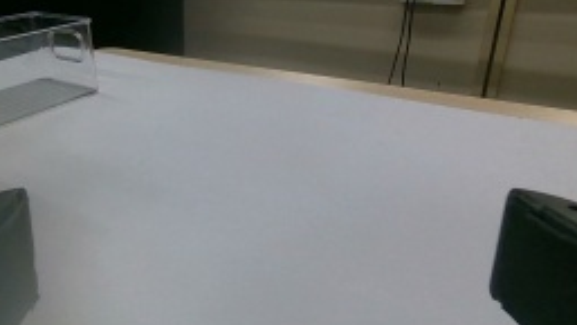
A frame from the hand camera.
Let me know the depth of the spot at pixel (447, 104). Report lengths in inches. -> Around 19.9 in.
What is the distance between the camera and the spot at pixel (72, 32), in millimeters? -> That's 429 mm.
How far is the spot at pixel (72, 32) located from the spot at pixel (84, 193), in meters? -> My estimate is 0.207 m.
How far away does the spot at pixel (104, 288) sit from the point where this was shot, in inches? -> The depth is 8.6 in.
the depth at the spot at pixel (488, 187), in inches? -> The spot at pixel (488, 187) sits about 12.4 in away.
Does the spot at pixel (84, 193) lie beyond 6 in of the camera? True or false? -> true
